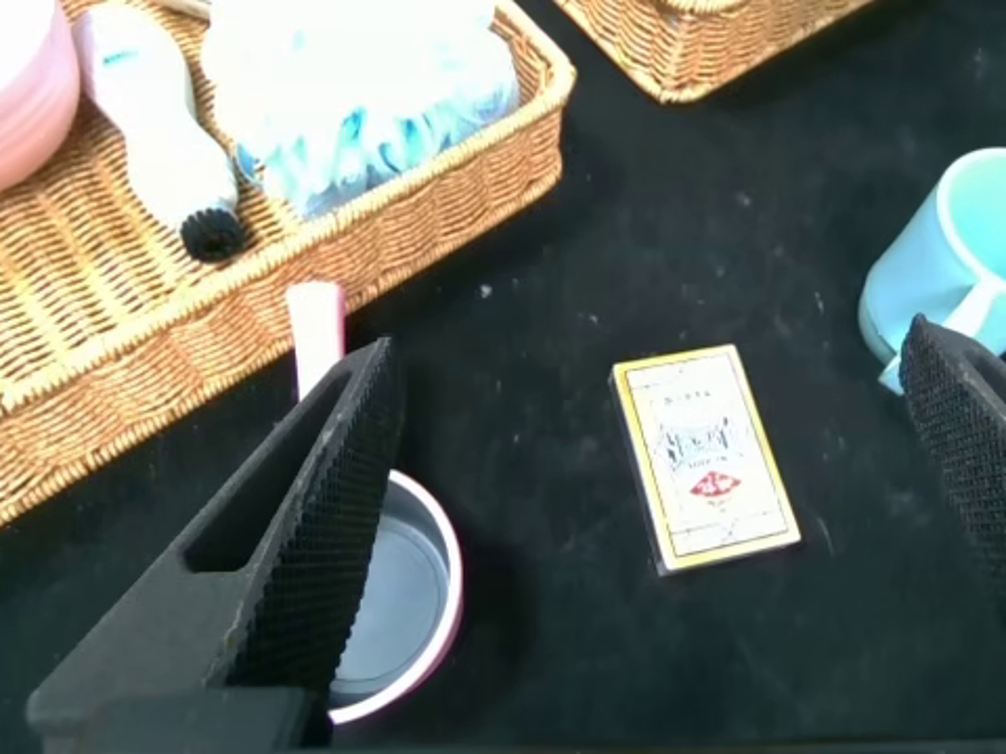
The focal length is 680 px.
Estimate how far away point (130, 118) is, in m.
0.321
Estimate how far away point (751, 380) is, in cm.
34.2
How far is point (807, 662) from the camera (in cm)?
28.3
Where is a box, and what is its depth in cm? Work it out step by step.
Location: (705, 455)
Endpoints: (682, 352), (731, 558)
Apparent span = √((731 − 682)² + (558 − 352)²) = 212 px
Real span ≈ 9.7 cm
Distance = focal length × real span ÷ apparent span = 680 × 9.7 ÷ 212 = 31.1 cm
